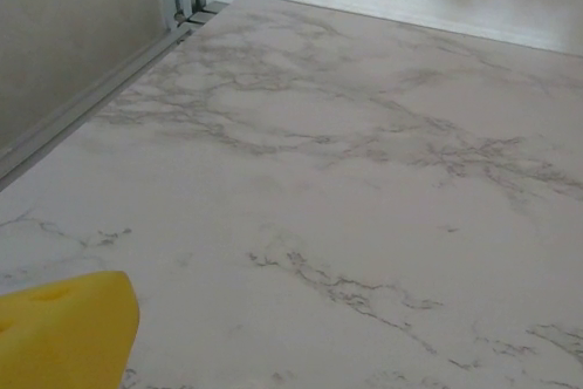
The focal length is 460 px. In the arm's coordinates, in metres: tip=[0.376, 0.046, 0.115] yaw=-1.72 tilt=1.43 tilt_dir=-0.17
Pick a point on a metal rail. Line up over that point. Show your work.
Metal rail: pixel (94, 100)
Spot straight below the gripper: below the picture
Gap right in the picture: about -0.194 m
Gap up in the picture: about 0.237 m
Picture right, in the arm's axes = (cos(yaw), sin(yaw)) = (cos(-1.72), sin(-1.72)) = (-0.149, -0.989)
Picture up, in the arm's axes = (-sin(yaw), cos(yaw)) = (0.989, -0.149)
Move = gap right * picture right + gap up * picture up = -0.194 * (-0.149, -0.989) + 0.237 * (0.989, -0.149) = (0.263, 0.157) m
New position = tip + move = (0.376, 0.046) + (0.263, 0.157) = (0.639, 0.203) m
Distance to move = sqrt(0.263^2 + 0.157^2) = 0.306 m
Lined up already (within 0.02 m)? 0.306 >= 0.02, so no
